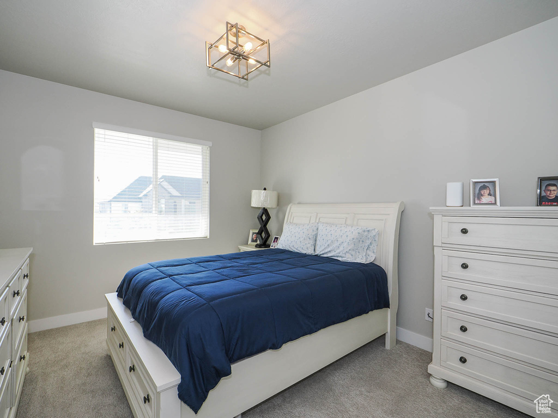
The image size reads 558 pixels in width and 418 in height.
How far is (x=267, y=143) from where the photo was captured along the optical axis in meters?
4.51

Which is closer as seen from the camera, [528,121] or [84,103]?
[528,121]

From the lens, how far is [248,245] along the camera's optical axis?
4227mm

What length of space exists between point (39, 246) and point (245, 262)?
7.32 feet

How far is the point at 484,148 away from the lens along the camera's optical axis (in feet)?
7.15

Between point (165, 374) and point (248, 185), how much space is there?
11.2 feet

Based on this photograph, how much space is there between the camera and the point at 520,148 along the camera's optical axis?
79.1 inches

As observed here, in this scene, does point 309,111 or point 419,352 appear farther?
point 309,111

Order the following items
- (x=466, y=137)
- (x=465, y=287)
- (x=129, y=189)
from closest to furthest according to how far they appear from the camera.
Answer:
(x=465, y=287), (x=466, y=137), (x=129, y=189)

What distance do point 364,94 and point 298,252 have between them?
1916mm

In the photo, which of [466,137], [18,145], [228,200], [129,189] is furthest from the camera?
[228,200]

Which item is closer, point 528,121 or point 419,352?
point 528,121

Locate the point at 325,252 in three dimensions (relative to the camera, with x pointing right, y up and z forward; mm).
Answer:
(478, -450, 2787)

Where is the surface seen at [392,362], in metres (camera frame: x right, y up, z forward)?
(0.95, -1.28, 2.27)

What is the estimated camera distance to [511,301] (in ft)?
5.45

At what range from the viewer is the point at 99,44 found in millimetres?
2215

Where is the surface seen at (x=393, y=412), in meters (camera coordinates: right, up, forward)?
(0.71, -1.27, 1.70)

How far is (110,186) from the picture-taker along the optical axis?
328 centimetres

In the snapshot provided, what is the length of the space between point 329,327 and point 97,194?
2.96 meters

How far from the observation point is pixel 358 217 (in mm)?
2924

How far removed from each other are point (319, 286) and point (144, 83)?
2.74m

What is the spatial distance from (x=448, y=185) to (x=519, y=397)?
4.64 ft

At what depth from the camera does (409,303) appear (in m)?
2.63
